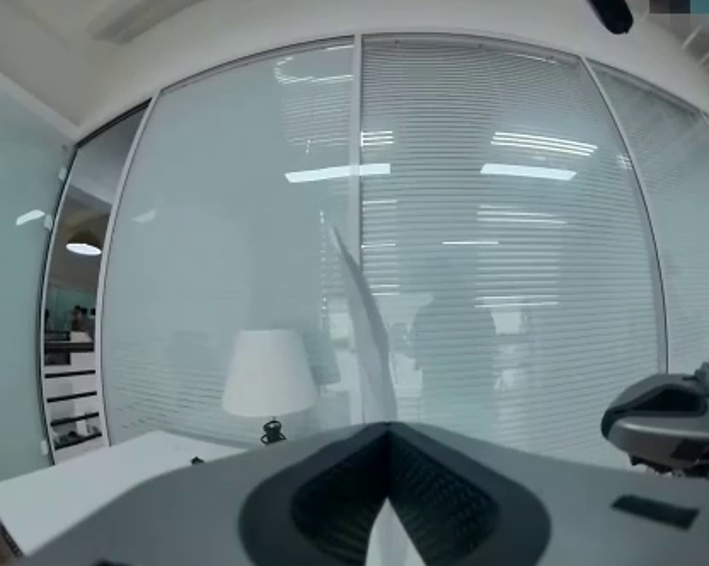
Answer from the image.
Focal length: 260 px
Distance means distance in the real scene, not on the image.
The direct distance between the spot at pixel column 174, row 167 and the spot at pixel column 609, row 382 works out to 1486mm.
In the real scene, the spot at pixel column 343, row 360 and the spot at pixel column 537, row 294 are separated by 501mm, point to point.
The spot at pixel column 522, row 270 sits 544mm from the camera.
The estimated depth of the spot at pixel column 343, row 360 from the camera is 599mm.
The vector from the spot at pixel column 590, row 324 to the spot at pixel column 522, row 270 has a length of 239mm.
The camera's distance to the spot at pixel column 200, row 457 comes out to 516mm.
